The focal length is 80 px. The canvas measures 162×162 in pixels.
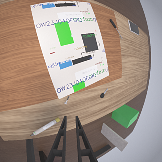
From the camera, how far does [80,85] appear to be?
263 mm

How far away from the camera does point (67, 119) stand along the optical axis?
272 mm

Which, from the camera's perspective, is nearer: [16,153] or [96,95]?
[96,95]

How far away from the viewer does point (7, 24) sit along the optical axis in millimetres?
116

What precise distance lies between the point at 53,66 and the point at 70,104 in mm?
133

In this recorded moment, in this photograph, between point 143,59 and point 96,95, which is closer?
point 96,95

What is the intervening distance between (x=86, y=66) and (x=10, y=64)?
0.22 metres

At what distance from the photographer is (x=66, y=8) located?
18.4 centimetres

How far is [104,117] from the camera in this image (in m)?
1.80

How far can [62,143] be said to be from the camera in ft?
4.53

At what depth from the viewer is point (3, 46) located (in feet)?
0.42

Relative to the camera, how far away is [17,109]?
0.18 metres

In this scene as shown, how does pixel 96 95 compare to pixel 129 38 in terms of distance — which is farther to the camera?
pixel 129 38

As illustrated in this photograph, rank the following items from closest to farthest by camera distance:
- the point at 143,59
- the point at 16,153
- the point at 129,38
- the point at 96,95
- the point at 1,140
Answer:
1. the point at 96,95
2. the point at 129,38
3. the point at 143,59
4. the point at 1,140
5. the point at 16,153

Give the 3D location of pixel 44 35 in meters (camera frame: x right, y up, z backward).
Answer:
(-0.092, 0.120, -0.177)

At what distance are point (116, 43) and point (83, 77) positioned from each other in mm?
219

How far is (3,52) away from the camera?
134 mm

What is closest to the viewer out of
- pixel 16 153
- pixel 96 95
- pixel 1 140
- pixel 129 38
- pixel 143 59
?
pixel 96 95

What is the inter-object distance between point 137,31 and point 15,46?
0.64 metres

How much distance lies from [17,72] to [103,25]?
325mm

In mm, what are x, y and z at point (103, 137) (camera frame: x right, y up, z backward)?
(761, -1767, -2130)

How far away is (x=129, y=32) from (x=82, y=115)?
48.3 centimetres

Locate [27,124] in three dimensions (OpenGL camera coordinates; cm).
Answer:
(-17.0, -14.3, -20.1)
